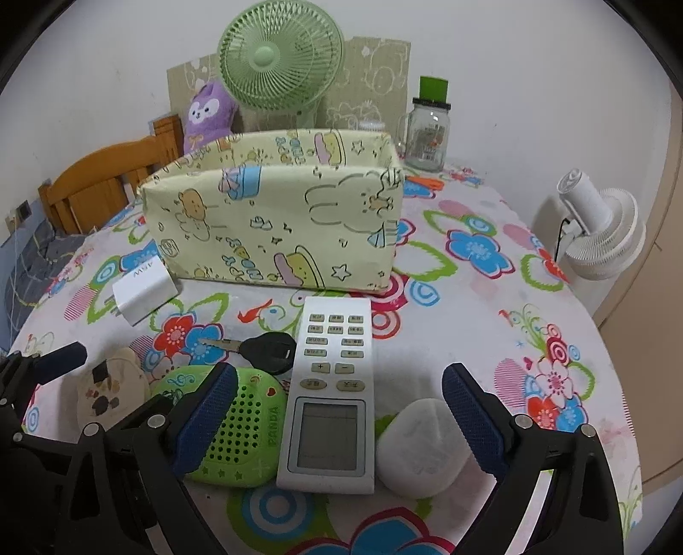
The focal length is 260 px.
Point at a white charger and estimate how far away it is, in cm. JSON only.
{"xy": [143, 290], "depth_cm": 17.5}
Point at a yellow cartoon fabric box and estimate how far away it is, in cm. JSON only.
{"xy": [277, 222], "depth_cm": 16.1}
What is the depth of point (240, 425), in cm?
12.2
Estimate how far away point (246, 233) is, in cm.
16.8
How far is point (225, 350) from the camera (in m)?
0.166
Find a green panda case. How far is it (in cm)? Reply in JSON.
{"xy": [238, 430], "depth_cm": 11.9}
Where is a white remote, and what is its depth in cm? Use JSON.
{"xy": [331, 397], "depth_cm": 12.5}
